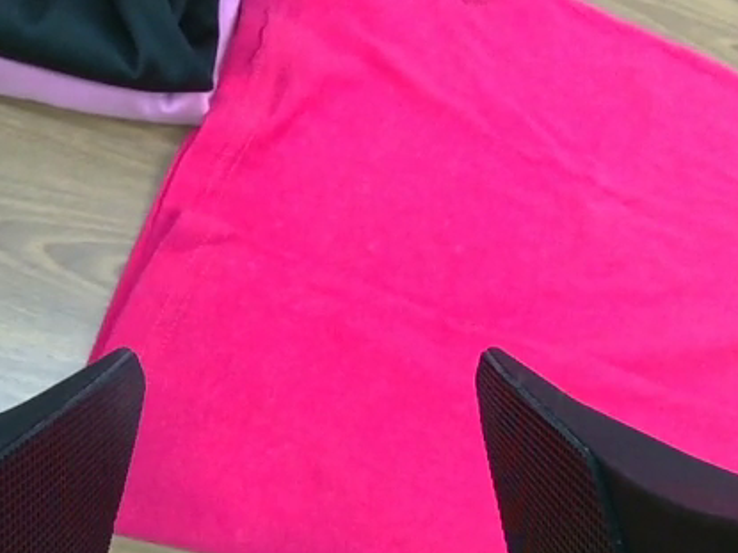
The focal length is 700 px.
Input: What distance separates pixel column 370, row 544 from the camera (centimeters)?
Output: Seen from the camera, pixel column 370, row 544 lies at a depth of 27 centimeters.
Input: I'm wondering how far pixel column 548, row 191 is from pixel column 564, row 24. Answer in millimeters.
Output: Measured in 3D, the distance from pixel column 564, row 24 to pixel column 548, row 191 is 103 millimeters.
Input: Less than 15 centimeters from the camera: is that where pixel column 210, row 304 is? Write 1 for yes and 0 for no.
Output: 0
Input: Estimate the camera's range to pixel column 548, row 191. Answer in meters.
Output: Pixel column 548, row 191 sits 0.35 meters from the camera.
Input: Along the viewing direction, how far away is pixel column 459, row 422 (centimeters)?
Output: From the viewpoint of this photo, pixel column 459, row 422 is 29 centimeters away.
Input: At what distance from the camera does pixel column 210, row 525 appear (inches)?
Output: The distance between the lens and pixel column 210, row 525 is 10 inches.
